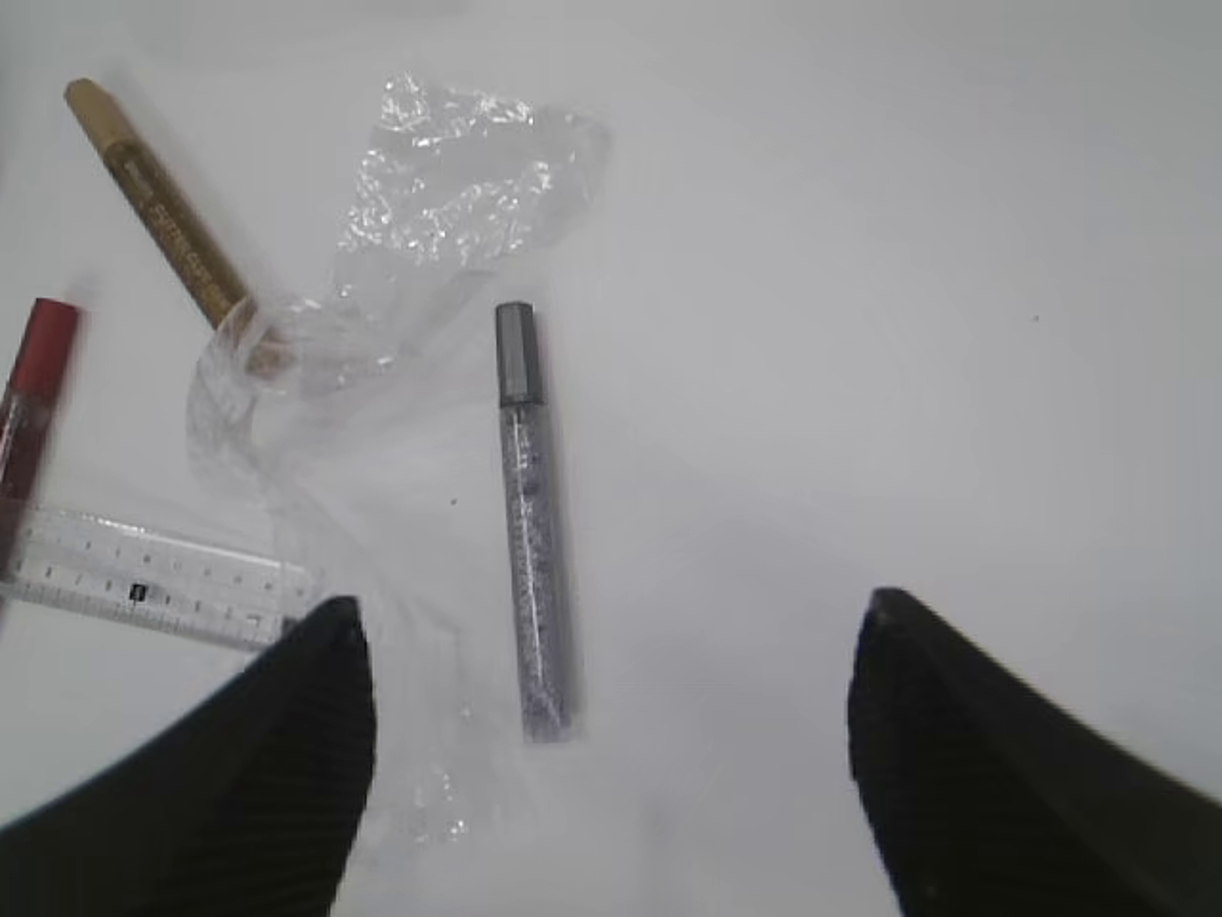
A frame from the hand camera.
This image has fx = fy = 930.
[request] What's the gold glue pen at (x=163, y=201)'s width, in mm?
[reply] About 17 millimetres
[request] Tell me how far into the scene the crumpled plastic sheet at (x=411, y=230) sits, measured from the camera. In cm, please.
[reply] About 31.0 centimetres
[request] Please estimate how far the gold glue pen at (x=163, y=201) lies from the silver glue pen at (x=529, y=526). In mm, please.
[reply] About 167 millimetres
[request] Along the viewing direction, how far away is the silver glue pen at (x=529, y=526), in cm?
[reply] About 27.4 centimetres
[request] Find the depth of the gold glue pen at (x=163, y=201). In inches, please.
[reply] About 12.3 inches
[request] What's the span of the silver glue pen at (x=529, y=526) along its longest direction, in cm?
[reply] About 13.0 centimetres
